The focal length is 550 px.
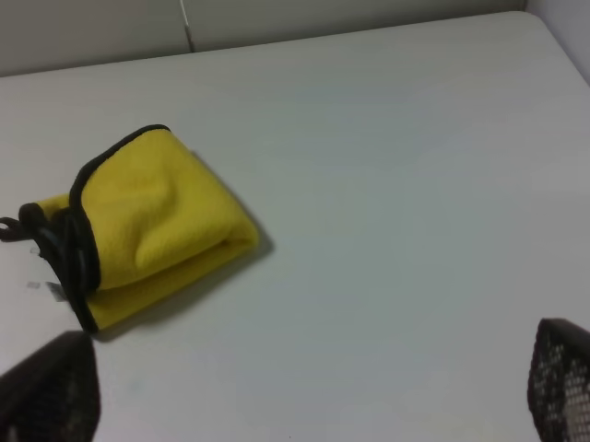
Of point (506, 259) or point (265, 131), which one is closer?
point (506, 259)

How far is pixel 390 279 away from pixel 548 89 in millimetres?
274

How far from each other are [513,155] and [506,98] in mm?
78

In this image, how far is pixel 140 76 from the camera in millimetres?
618

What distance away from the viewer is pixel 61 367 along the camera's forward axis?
0.331 feet

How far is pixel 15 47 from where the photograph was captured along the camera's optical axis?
2.002 ft

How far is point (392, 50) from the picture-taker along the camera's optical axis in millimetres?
611

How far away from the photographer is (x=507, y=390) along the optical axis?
360mm

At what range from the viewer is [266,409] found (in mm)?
368

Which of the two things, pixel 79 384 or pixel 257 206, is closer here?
pixel 79 384

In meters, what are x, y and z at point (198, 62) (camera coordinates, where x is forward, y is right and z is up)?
(0.627, -0.105, 0.182)

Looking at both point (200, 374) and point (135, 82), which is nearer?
point (200, 374)

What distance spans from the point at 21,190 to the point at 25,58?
0.190 meters

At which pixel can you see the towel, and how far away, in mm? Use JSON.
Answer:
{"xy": [152, 226], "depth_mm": 412}

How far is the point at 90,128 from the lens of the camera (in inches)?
22.34

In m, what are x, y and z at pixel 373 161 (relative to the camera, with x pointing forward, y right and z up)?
(0.505, 0.074, 0.057)

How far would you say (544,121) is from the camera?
0.518 m

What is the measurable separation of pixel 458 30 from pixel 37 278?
1.632 ft
